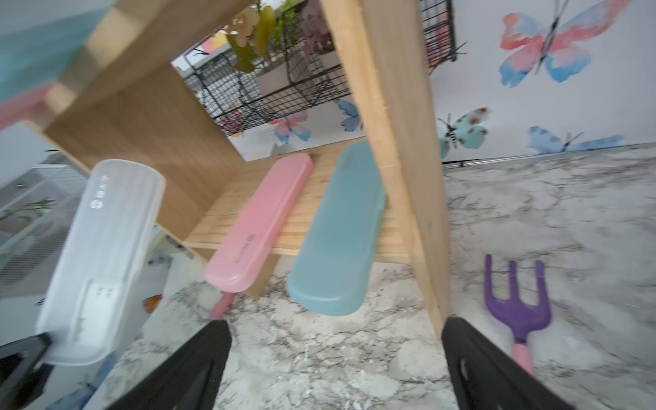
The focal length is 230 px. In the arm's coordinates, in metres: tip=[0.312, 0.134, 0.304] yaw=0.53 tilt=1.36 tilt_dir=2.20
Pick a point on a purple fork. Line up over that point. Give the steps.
Purple fork: pixel (518, 305)
Where the gripper would land: below the picture
Offset right in the picture ≈ 0.146 m
Offset up in the picture ≈ 0.122 m
Picture right, in the arm's axes = (cos(yaw), sin(yaw)) = (cos(0.53), sin(0.53)) = (0.863, 0.506)
Picture up, in the arm's axes = (-sin(yaw), cos(yaw)) = (-0.506, 0.863)
Move = offset right × picture right + offset up × picture up = 0.146 × (0.863, 0.506) + 0.122 × (-0.506, 0.863) = (0.064, 0.179) m
Target = tip + move = (0.312, 0.134) + (0.064, 0.179) = (0.376, 0.313) m
Distance to move = √(0.064² + 0.179²) = 0.190 m
Lined up already (within 0.02 m)? 0.190 ≥ 0.02, so no
